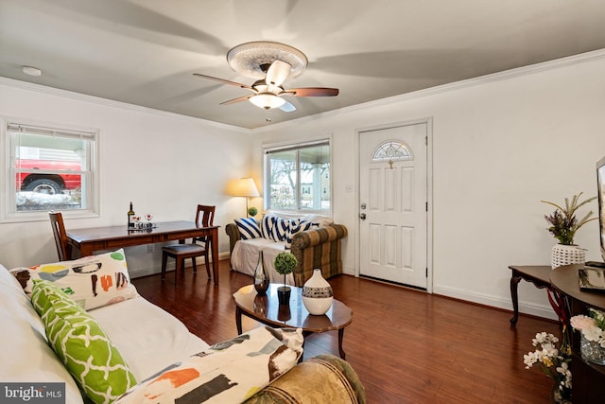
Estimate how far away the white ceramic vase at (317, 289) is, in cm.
192.2
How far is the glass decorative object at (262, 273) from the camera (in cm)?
222.7
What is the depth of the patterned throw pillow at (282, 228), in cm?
436.3
